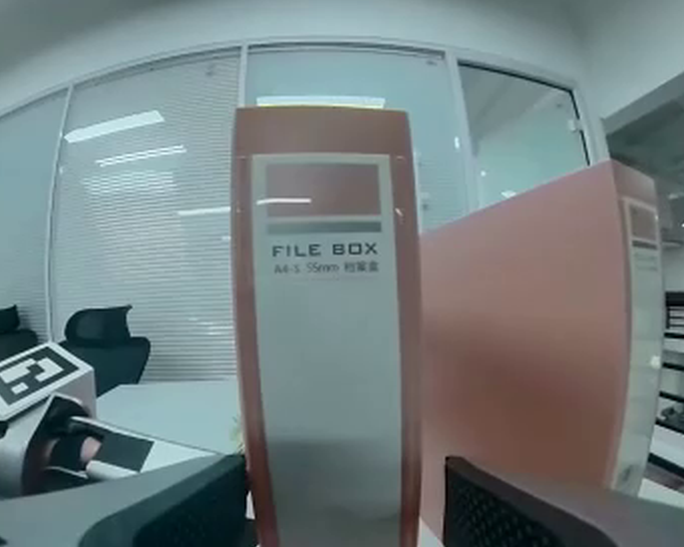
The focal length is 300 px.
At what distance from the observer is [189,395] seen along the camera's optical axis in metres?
0.79

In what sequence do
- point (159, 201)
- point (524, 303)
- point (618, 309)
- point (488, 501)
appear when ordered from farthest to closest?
point (159, 201)
point (524, 303)
point (618, 309)
point (488, 501)

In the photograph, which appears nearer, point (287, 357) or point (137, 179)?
point (287, 357)

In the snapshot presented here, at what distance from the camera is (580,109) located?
1.62 meters

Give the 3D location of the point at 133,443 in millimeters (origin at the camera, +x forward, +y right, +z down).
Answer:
(117, -104, 82)

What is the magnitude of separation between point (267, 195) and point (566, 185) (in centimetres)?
16.4

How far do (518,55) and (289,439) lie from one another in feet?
7.84

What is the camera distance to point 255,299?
0.08 metres

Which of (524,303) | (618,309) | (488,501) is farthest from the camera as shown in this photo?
(524,303)

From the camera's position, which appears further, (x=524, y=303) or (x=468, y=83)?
(x=468, y=83)

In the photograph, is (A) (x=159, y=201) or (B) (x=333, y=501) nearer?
(B) (x=333, y=501)

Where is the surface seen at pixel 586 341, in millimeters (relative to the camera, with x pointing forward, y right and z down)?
(134, 131, 33)

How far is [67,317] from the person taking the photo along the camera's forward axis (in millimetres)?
1247

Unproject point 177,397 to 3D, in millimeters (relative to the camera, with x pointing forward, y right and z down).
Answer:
(768, -481, 353)

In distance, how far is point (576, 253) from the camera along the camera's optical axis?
0.14 metres

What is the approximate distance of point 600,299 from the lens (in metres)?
0.13

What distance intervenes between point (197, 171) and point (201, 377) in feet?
3.25

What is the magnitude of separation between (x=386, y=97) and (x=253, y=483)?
1752 mm

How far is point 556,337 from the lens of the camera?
0.15 m

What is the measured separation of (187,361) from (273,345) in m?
1.45

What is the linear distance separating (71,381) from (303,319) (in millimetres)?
164

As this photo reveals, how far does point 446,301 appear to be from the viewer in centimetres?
26.6

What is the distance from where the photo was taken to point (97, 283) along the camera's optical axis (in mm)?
1280
